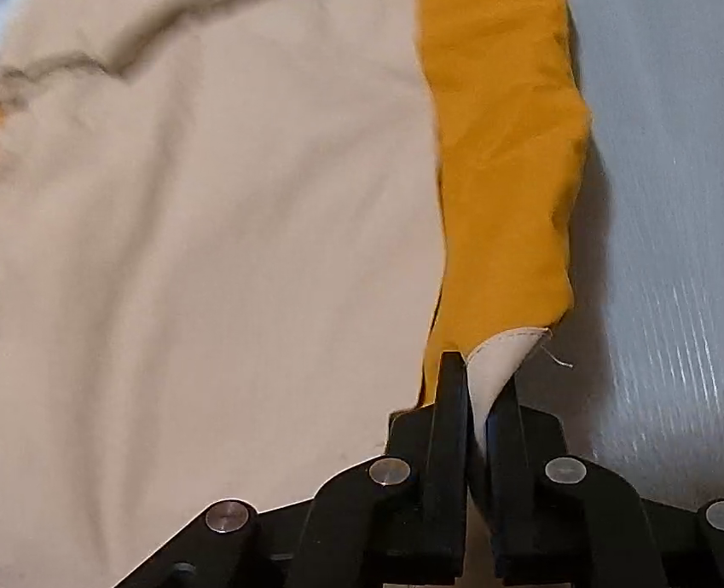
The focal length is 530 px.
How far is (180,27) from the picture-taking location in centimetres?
37.0

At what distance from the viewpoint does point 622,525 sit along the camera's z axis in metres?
0.06

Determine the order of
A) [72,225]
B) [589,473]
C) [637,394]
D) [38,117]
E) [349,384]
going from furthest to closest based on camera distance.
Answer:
1. [38,117]
2. [72,225]
3. [349,384]
4. [637,394]
5. [589,473]

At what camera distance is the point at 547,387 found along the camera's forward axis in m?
0.21

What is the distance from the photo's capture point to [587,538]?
0.06 metres

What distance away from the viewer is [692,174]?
0.704 ft

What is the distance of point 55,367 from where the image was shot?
0.28 meters

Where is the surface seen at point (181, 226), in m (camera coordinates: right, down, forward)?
(-0.104, -0.035, 0.287)

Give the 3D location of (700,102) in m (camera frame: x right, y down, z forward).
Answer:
(0.177, -0.100, 0.224)

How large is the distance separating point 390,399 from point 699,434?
0.13m

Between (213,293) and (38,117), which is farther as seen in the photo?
(38,117)

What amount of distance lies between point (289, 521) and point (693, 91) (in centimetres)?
28.0

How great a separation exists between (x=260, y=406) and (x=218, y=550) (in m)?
0.17

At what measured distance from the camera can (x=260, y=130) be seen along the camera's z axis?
294 mm

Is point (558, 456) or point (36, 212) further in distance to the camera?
point (36, 212)

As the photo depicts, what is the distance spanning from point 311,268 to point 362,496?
0.593 feet

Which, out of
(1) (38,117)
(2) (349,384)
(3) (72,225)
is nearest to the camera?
(2) (349,384)

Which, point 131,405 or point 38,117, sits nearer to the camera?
point 131,405

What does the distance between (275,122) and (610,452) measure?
0.24 metres

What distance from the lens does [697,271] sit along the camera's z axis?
201 mm

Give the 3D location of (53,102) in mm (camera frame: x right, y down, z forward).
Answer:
(-286, -155, 392)

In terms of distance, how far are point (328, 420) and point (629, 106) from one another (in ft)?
0.71

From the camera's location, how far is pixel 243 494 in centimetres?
23.0
